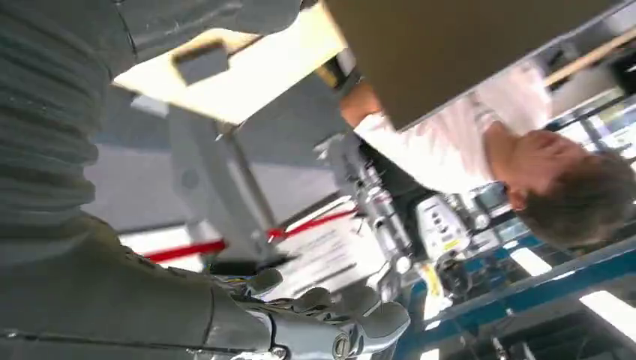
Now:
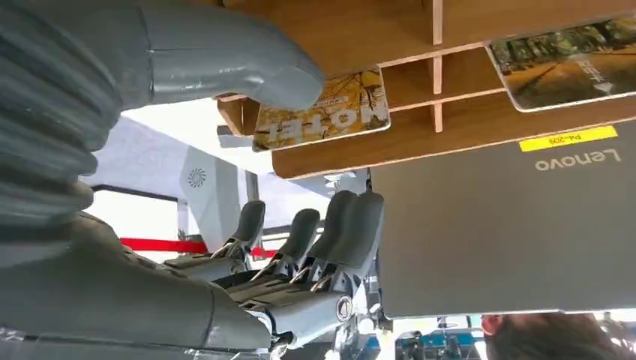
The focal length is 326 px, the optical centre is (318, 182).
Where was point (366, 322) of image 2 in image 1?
[402, 261]
